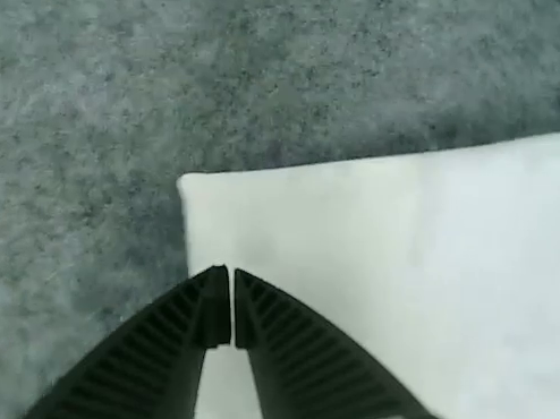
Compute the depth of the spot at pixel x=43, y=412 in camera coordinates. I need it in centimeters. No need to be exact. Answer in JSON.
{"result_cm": 8}
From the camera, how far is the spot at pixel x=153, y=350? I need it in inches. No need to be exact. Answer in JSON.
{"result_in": 4}
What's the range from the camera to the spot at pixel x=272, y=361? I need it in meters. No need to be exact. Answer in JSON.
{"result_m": 0.10}
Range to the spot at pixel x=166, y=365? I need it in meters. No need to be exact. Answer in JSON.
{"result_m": 0.10}
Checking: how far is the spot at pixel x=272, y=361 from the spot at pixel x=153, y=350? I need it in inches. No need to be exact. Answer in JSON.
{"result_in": 1}
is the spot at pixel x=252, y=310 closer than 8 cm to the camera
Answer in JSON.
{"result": false}
